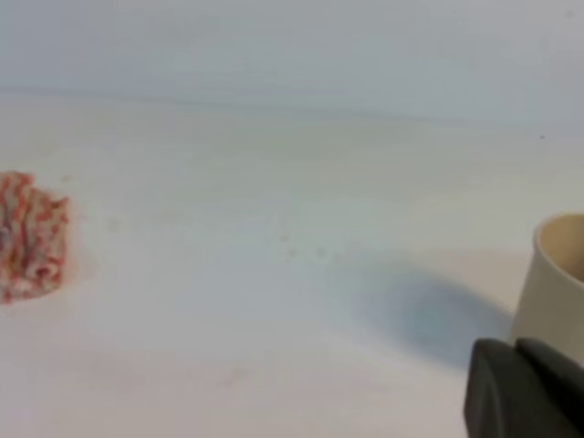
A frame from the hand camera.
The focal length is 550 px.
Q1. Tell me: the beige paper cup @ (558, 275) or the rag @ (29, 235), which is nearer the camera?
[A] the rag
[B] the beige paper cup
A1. [B] the beige paper cup

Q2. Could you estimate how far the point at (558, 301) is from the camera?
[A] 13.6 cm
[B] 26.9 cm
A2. [B] 26.9 cm

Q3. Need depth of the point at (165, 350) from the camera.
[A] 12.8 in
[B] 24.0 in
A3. [A] 12.8 in

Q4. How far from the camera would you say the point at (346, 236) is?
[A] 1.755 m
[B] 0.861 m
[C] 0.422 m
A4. [C] 0.422 m

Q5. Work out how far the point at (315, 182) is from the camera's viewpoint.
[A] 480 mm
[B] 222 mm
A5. [A] 480 mm

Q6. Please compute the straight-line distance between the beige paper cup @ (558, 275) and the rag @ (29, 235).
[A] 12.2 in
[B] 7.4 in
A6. [A] 12.2 in

